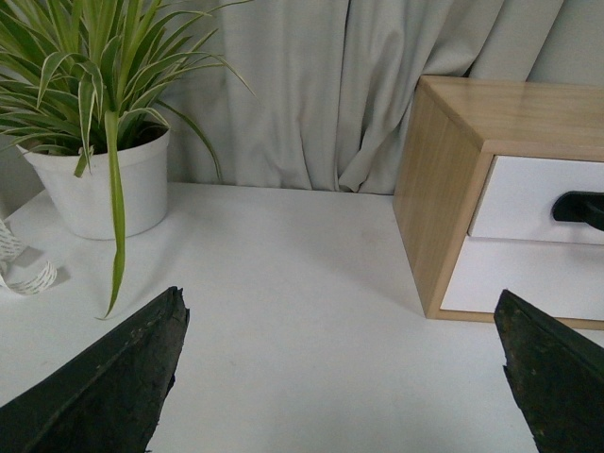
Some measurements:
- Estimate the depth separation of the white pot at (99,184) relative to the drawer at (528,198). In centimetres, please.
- Roughly 11.9 cm farther from the camera.
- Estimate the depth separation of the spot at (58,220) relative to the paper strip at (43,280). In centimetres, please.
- Roughly 10.9 cm farther from the camera.
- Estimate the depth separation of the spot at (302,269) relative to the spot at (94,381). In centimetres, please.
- Roughly 42.2 cm farther from the camera.
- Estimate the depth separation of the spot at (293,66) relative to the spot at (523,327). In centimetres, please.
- Roughly 45.7 cm farther from the camera.
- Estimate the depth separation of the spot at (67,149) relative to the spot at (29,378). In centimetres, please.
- Roughly 8.8 cm farther from the camera.
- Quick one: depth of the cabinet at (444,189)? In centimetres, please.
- Maybe 39.3 cm.
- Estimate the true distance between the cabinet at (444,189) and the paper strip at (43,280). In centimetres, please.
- Around 45.7 cm.
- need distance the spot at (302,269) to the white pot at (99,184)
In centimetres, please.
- 26.6 cm or so.
